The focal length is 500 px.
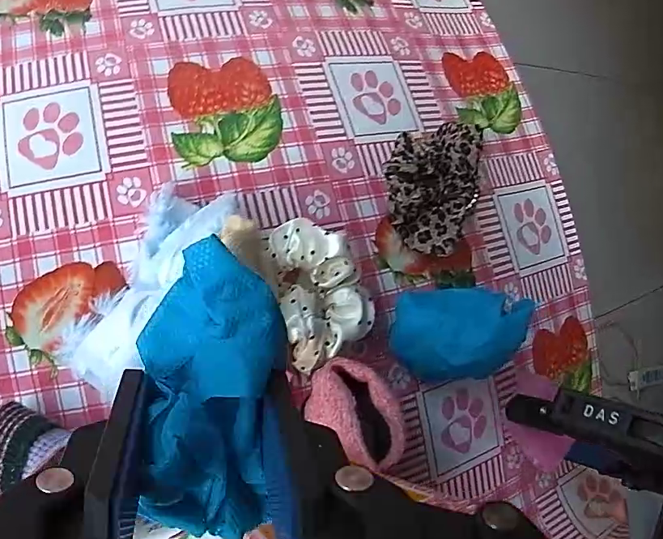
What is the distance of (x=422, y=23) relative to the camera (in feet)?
1.377

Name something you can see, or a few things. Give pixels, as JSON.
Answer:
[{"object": "blue mesh cloth", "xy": [214, 357]}]

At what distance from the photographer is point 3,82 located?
0.873 feet

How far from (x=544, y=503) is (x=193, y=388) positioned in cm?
37.9

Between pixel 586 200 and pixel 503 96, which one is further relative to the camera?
pixel 586 200

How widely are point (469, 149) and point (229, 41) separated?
7.54 inches

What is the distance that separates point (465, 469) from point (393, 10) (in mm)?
385

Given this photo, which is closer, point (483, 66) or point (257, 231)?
point (257, 231)

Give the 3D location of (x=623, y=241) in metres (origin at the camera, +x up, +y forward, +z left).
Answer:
(0.079, 1.358, -0.926)

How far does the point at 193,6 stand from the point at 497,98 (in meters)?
0.280

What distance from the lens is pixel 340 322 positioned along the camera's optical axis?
28.4 cm

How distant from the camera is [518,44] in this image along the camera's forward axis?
136.0 cm

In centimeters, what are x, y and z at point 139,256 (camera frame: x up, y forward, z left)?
(0.7, 26.6, 10.8)

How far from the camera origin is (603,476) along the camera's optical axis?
381 mm

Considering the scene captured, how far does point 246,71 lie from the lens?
0.338 metres

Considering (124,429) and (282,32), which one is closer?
(124,429)

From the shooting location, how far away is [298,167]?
0.338m

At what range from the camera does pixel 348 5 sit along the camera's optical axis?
15.39 inches
